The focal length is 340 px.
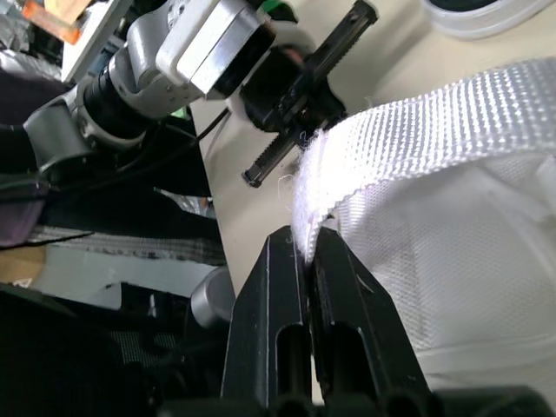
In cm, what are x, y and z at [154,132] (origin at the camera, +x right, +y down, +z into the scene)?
(-11.5, -7.0, 30.7)

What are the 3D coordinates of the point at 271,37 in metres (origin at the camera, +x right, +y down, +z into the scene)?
(-0.004, -0.080, 0.156)

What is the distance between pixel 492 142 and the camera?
6.6cm

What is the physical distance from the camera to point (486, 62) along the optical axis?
0.19 meters

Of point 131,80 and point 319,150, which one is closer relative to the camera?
point 319,150

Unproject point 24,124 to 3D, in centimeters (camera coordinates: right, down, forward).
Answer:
(-21.3, -7.1, 27.7)

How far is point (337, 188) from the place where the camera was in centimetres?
7.4

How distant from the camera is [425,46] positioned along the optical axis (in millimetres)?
217

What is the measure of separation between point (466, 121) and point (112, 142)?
0.877 feet

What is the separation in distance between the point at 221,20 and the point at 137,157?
22.7 centimetres

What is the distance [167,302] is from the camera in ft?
1.95

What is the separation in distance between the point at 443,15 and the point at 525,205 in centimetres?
13.5

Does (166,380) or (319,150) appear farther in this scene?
(166,380)

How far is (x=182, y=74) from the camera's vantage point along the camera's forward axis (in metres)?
0.14

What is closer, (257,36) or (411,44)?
(257,36)

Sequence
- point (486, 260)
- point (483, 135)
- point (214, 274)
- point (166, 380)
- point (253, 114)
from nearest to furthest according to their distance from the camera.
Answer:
point (483, 135)
point (486, 260)
point (253, 114)
point (166, 380)
point (214, 274)

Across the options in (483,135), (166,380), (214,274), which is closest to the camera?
(483,135)

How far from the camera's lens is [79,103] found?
25.3 cm

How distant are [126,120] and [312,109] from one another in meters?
0.15

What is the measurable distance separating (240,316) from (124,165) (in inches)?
11.47

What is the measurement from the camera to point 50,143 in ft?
0.87

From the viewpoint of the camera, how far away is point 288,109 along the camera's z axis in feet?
0.57

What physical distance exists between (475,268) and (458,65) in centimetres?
12.6
